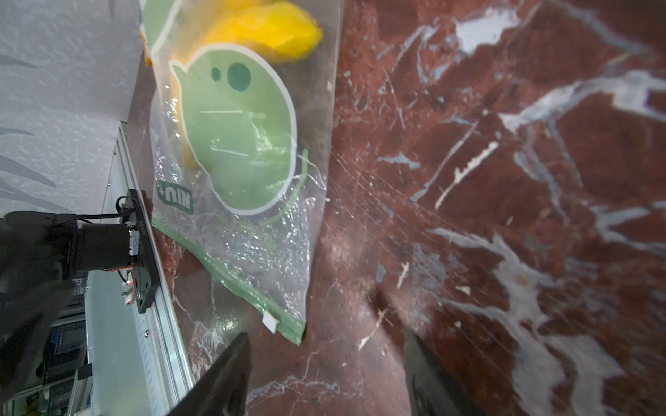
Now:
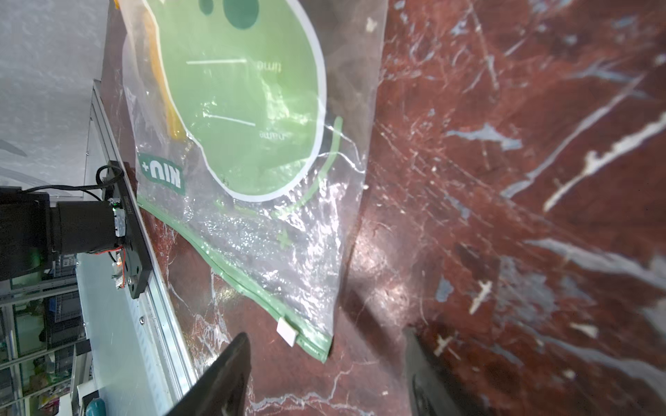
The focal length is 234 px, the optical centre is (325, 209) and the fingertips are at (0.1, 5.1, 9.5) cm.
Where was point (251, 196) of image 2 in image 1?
[246, 210]
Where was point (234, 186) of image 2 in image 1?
[232, 204]
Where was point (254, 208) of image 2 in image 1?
[247, 220]
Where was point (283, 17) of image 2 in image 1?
[267, 83]
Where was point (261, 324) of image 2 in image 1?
[251, 321]
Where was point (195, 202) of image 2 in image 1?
[201, 220]
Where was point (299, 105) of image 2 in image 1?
[278, 141]
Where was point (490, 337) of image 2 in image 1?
[410, 305]
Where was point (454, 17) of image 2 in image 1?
[379, 83]
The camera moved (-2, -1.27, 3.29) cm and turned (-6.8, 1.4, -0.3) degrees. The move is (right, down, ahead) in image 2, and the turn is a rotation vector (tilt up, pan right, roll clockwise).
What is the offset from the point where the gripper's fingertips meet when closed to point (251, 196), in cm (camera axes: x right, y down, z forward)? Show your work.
In image 1: (246, 210)
Lens distortion: small
With the camera's turn undone = (246, 210) rotated by (6.8, -1.4, 0.3) degrees = (239, 182)
Shift in y = 182 - 196 = -14 px
Pixels from centre = 182 - 209 = -27 px
Depth = (focal length · move down - pixels from centre · move ahead) / shift = (234 · (-1.27) - (-27) · 3.29) / (-14) = (-297.18 - (-88.83)) / (-14) = -208.35 / (-14) = 14.9 cm
Right of the camera = (x - centre x) · depth / focal length = (251 - 325) · 14.9 / 234 = -4.7 cm
Down from the camera = (y - centre y) · depth / focal length = (196 - 209) · 14.9 / 234 = -0.8 cm
From the fingertips = (right, down, depth) - fingertips = (-4.7, -0.8, 14.9) - (0.1, 5.1, 9.5) = (-4.8, -5.9, 5.4) cm
Is that point where the fingertips would close? no
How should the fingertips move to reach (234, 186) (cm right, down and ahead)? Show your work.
In image 1: (232, 204)
Lens distortion: small, but non-square pixels can throw off triangulation
Depth ≈ 14.6 cm
Right of the camera = (x - centre x) · depth / focal length = (234 - 325) · 14.6 / 234 = -5.7 cm
Down from the camera = (y - centre y) · depth / focal length = (186 - 209) · 14.6 / 234 = -1.4 cm
From the fingertips = (right, down, depth) - fingertips = (-5.7, -1.4, 14.6) - (0.1, 5.1, 9.5) = (-5.8, -6.5, 5.1) cm
Is that point where the fingertips would close? no
